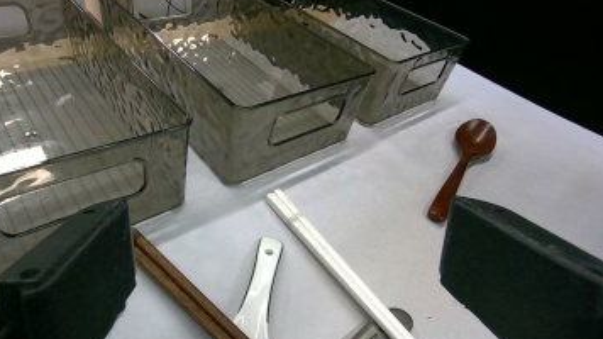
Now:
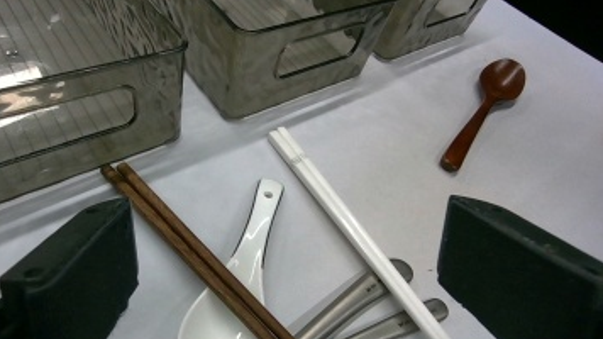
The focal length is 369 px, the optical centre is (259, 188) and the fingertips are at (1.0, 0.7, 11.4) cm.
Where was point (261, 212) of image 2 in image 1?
[263, 269]
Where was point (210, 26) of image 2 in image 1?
[210, 103]
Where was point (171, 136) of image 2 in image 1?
[176, 202]
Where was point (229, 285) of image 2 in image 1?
out of view
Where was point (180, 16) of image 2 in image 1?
[182, 96]
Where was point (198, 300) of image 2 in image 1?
out of view
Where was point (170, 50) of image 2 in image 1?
[176, 126]
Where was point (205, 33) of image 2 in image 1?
[205, 109]
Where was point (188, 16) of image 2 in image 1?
[190, 96]
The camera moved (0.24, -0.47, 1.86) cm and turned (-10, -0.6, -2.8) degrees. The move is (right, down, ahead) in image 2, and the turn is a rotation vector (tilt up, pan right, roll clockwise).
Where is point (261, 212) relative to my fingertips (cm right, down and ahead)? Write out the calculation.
Same point in image 1: (263, 269)
Lens distortion: small
Corrected for the turn = (263, 269) rotated by (10, 0.6, 2.8) degrees = (264, 204)
Disparity in y = 204 - 212 = -8 px, too small to triangulate
Depth ≈ 22.6 cm
Right of the camera = (x - centre x) × depth / focal length = (261 - 259) × 22.6 / 369 = 0.1 cm
Down from the camera = (y - centre y) × depth / focal length = (212 - 188) × 22.6 / 369 = 1.5 cm
Offset = (right, down, depth) - fingertips = (0.1, 1.5, 22.6) - (1.0, 0.7, 11.4) = (-0.9, 0.8, 11.2) cm
Between the fingers? no
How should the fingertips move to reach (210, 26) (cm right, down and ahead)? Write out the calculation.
Same point in image 1: (210, 103)
Lens distortion: small
Corrected for the turn = (210, 103) rotated by (10, 0.6, 2.8) degrees = (217, 29)
Disparity in x = 217 - 210 = 7 px, too small to triangulate
Depth ≈ 24.0 cm
Right of the camera = (x - centre x) × depth / focal length = (210 - 259) × 24.0 / 369 = -3.2 cm
Down from the camera = (y - centre y) × depth / focal length = (26 - 188) × 24.0 / 369 = -10.5 cm
Offset = (right, down, depth) - fingertips = (-3.2, -10.5, 24.0) - (1.0, 0.7, 11.4) = (-4.2, -11.2, 12.6) cm
Between the fingers? no
